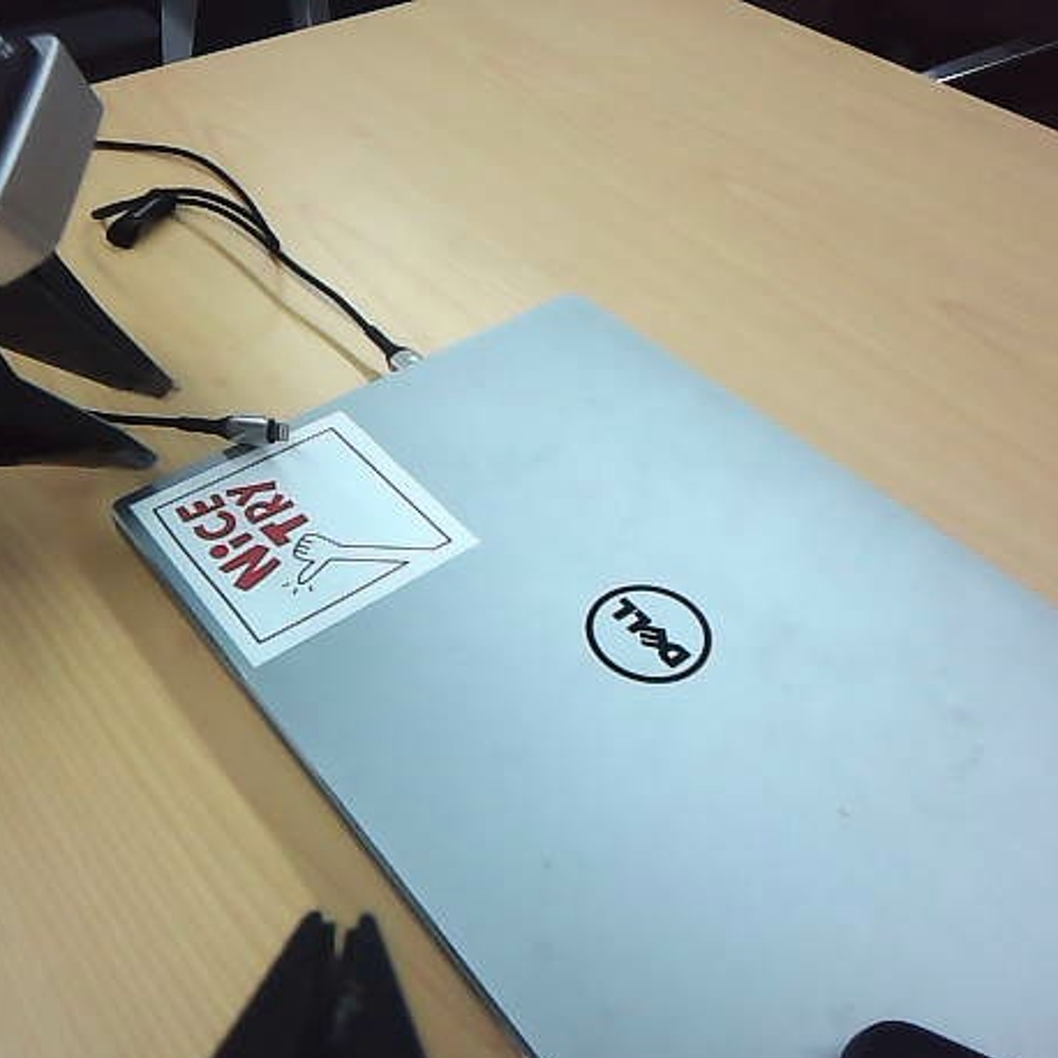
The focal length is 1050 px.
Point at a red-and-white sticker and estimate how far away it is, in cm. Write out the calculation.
Position in the image: (299, 532)
Edges: (189, 588), (402, 471)
Size in the image = sqrt((402 - 189)^2 + (588 - 471)^2) = 243 px
Physical size ≈ 8.9 cm
Distance = focal length * physical size / size in the image = 1050 * 8.9 / 243 = 38.5 cm
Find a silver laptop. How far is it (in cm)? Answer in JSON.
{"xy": [731, 768], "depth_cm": 30.4}
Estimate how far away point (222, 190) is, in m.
0.57
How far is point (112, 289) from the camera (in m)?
0.51
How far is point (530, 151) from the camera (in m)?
0.61
